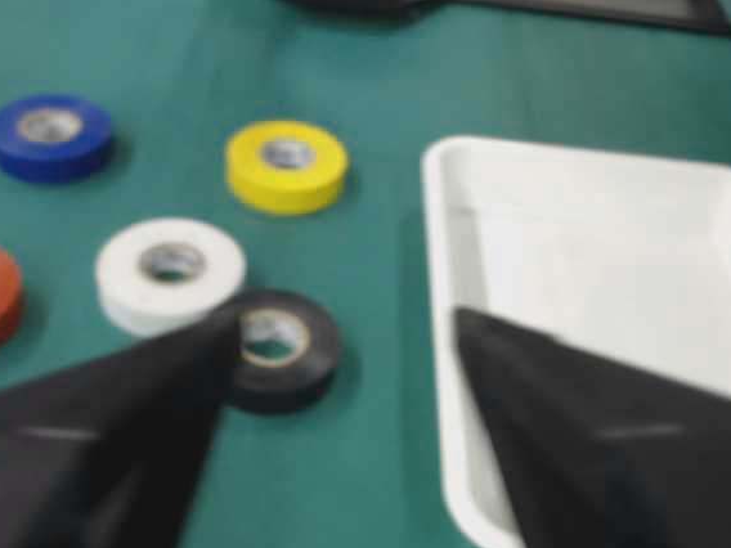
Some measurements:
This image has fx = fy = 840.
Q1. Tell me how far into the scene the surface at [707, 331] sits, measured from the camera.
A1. 48.4 cm.

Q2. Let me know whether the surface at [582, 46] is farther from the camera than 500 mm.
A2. Yes.

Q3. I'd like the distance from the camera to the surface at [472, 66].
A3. 69.7 cm.

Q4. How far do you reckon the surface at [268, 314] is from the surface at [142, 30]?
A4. 35.4 cm.

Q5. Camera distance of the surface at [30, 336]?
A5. 42.0 cm.

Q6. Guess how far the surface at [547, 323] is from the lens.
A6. 47.1 cm.

